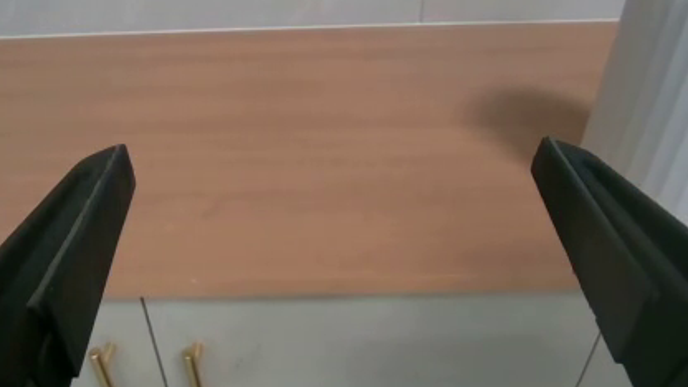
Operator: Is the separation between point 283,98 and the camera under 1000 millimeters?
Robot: yes
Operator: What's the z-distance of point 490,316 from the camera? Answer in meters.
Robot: 0.434 meters
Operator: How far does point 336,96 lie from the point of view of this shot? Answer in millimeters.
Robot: 635 millimeters
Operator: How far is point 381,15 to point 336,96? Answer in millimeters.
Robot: 302 millimeters
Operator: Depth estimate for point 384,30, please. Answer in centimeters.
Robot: 85.5 centimeters
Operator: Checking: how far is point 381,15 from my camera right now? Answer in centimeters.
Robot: 87.3 centimeters
